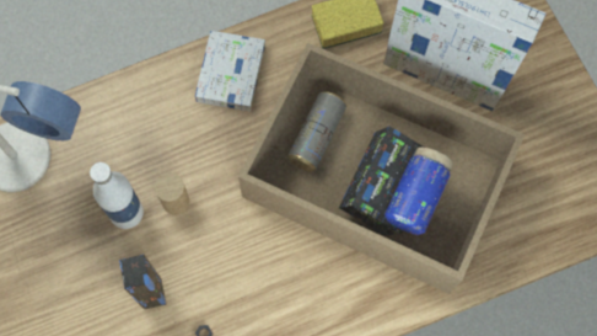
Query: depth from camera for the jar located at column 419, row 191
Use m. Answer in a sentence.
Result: The depth of the jar located at column 419, row 191 is 1.44m.
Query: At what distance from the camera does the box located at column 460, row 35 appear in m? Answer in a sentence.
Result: The image puts the box located at column 460, row 35 at a depth of 1.43m.
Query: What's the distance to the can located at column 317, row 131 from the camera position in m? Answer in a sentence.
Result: From where the picture was taken, the can located at column 317, row 131 is about 1.55m away.
